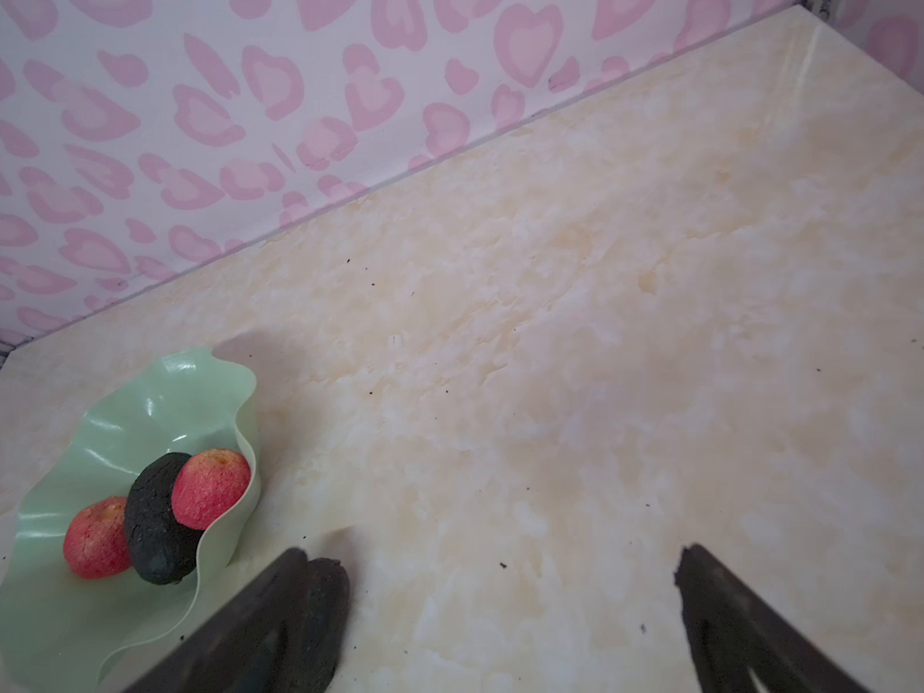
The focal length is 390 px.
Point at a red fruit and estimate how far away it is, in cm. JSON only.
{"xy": [210, 487], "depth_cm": 27.5}
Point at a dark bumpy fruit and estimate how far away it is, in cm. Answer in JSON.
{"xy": [160, 540], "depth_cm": 28.2}
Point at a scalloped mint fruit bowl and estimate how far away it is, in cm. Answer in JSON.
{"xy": [67, 622], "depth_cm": 28.1}
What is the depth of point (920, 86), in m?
0.355
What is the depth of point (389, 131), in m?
0.461
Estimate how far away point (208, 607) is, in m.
0.295
